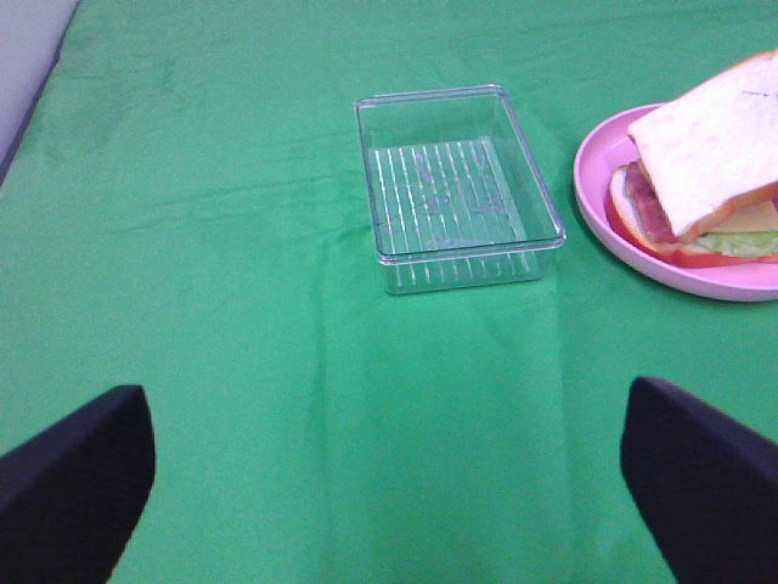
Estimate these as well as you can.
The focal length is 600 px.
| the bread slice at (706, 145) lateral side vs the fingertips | right |
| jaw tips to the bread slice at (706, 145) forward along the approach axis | 0.332m |
